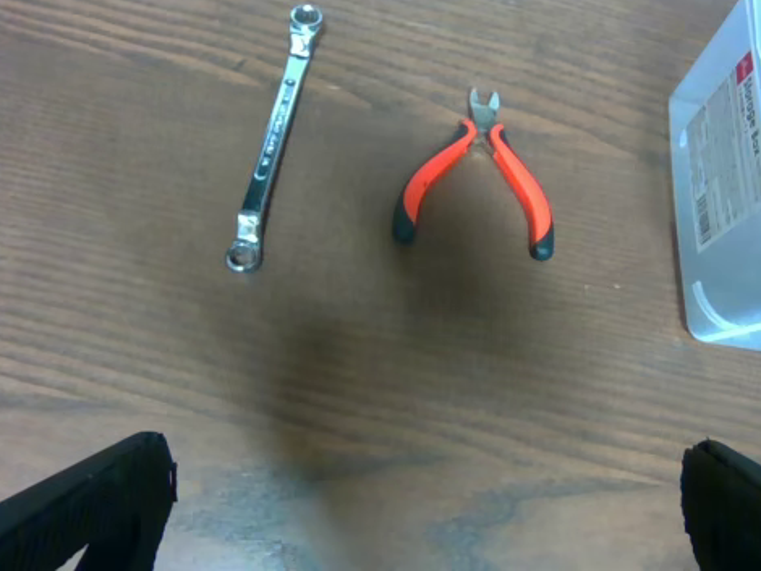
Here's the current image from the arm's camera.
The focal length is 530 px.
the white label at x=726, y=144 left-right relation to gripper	Right
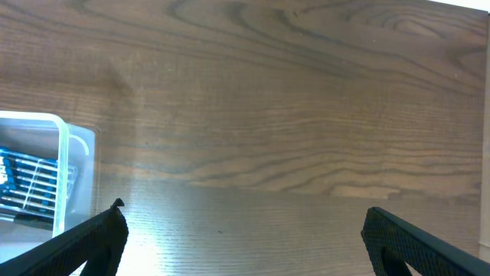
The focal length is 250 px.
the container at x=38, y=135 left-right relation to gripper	Left
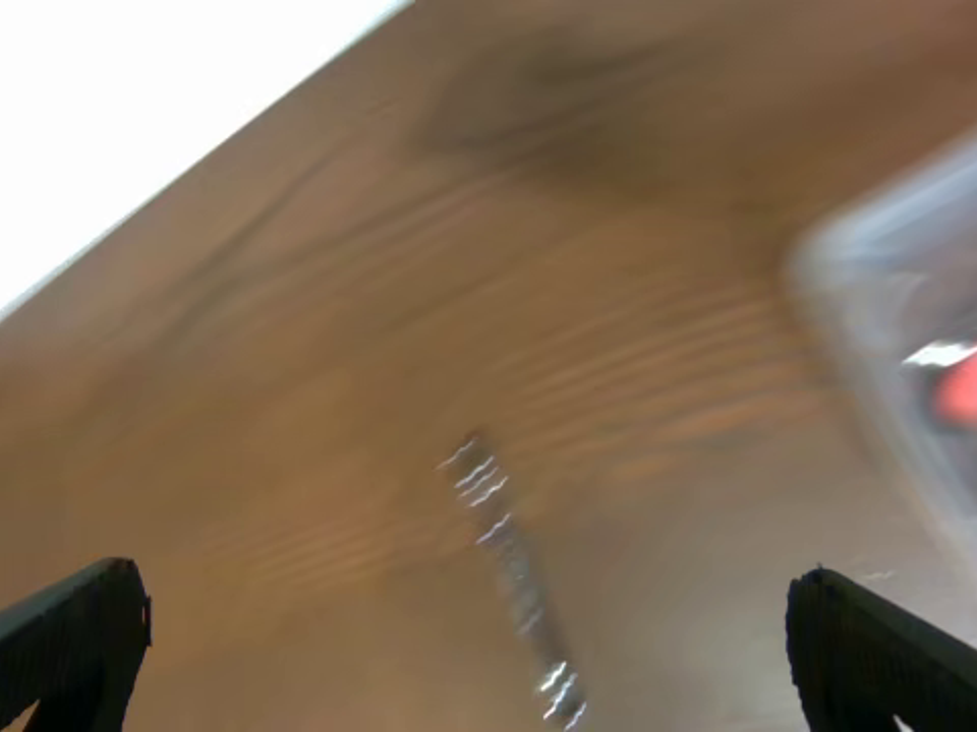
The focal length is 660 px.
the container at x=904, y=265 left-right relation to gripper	Right
